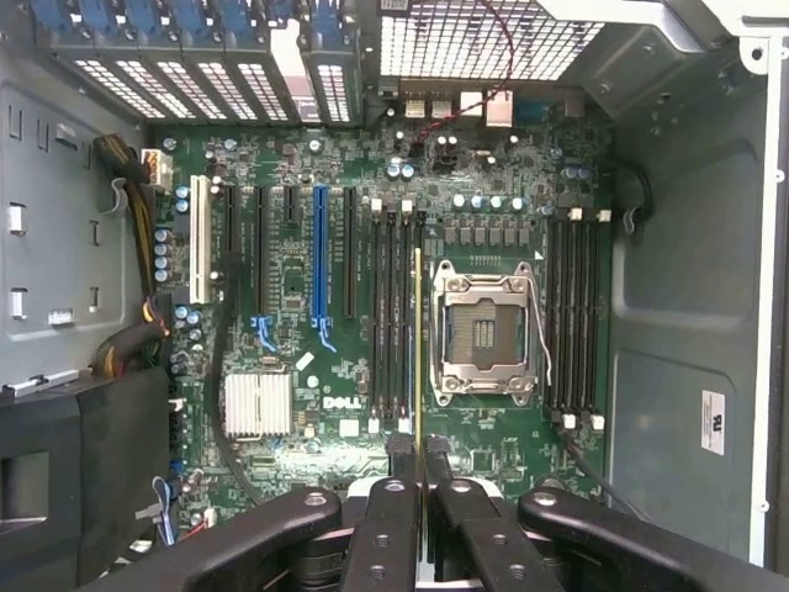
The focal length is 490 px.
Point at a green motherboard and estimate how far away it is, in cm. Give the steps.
Position in the image: (327, 212)
Endpoints: (174, 323), (608, 308)
Span in pixels = sqrt((608 - 174)^2 + (323 - 308)^2) = 434 px
Real span: about 30.6 cm
Distance from the camera = focal length * real span / span in pixels = 490 * 30.6 / 434 = 34.5 cm
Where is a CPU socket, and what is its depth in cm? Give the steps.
Position in the image: (481, 311)
Endpoints: (483, 275), (483, 394)
Span in pixels = 394 - 275 = 119 px
Real span: about 8.4 cm
Distance from the camera = focal length * real span / span in pixels = 490 * 8.4 / 119 = 34.6 cm
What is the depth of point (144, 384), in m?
0.289
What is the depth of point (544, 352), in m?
0.347
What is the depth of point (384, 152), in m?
0.342
